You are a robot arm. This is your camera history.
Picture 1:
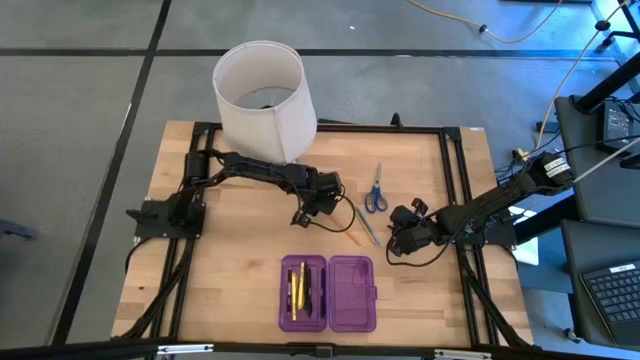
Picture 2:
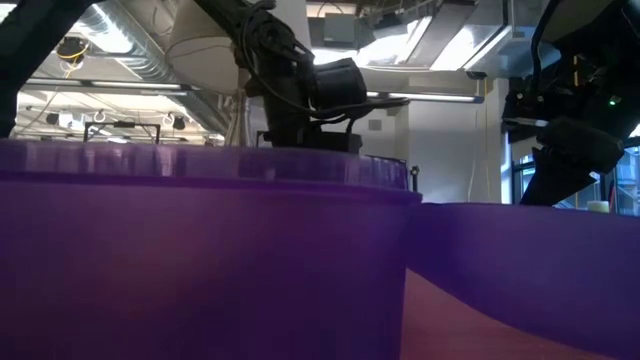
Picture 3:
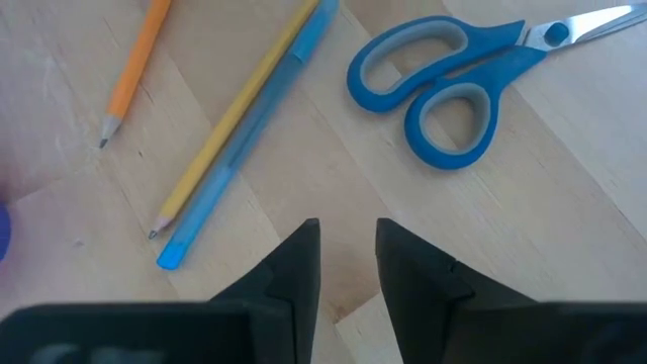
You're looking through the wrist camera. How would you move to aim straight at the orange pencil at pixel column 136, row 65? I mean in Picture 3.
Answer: Left by 9.6 cm; up by 5.3 cm
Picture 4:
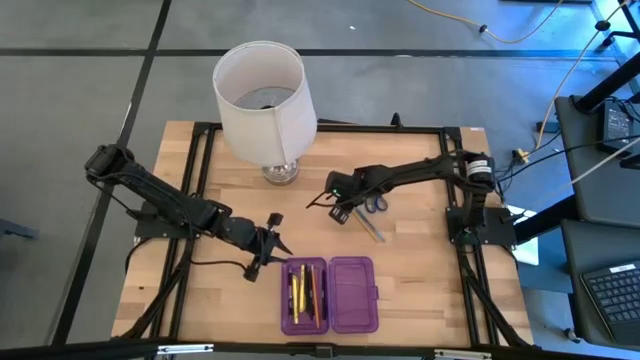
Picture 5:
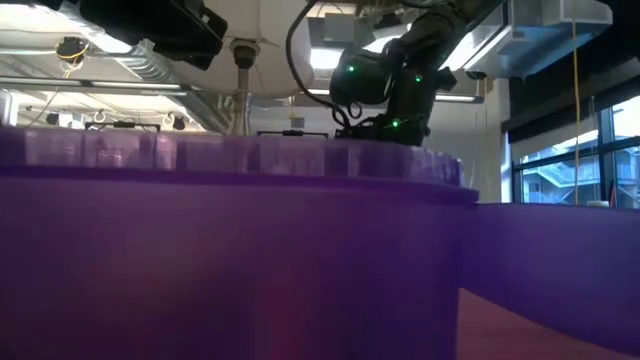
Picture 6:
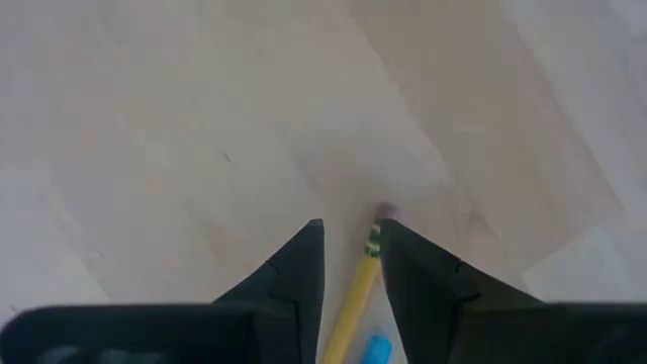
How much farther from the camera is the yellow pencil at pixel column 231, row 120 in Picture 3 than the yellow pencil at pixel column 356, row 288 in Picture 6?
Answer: 2.8 cm
